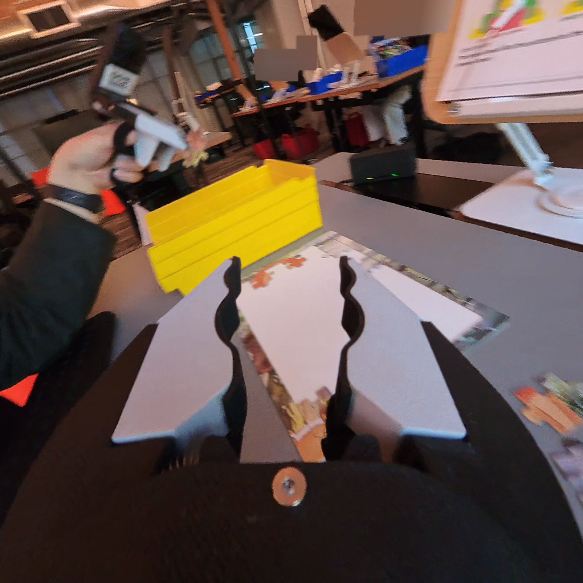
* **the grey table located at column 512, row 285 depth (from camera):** 28.7 cm.
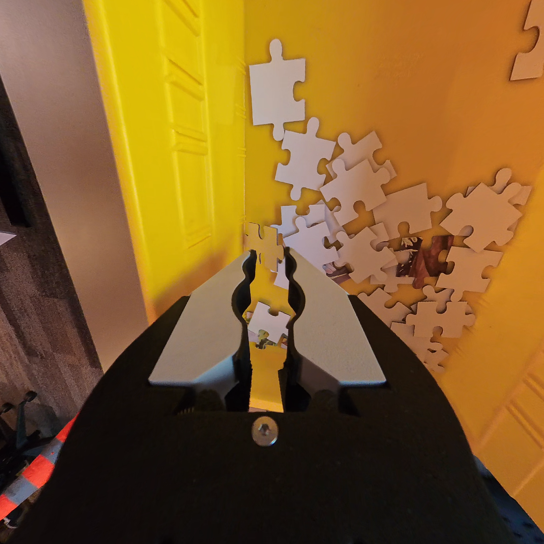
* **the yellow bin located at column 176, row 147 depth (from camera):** 9.7 cm.
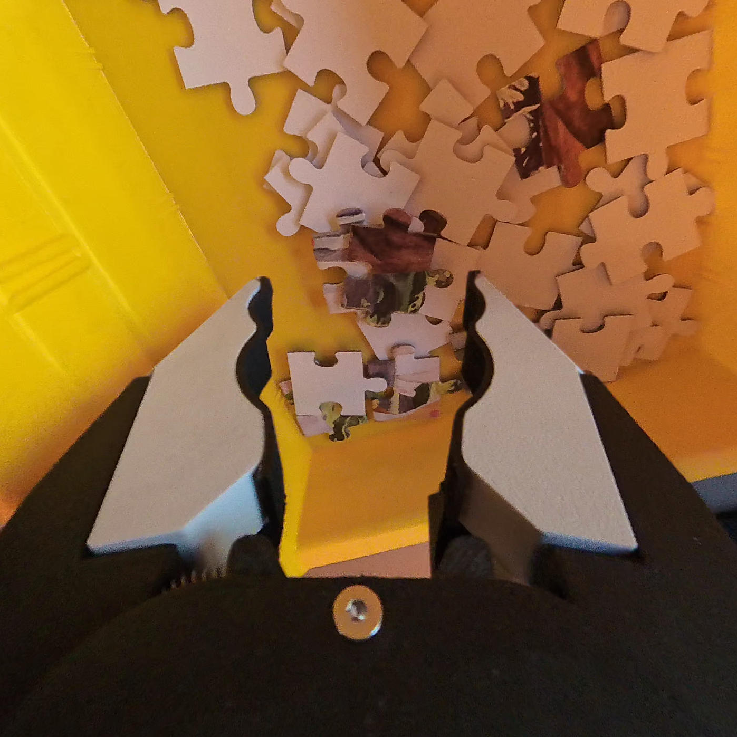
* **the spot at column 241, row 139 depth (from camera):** 13.5 cm.
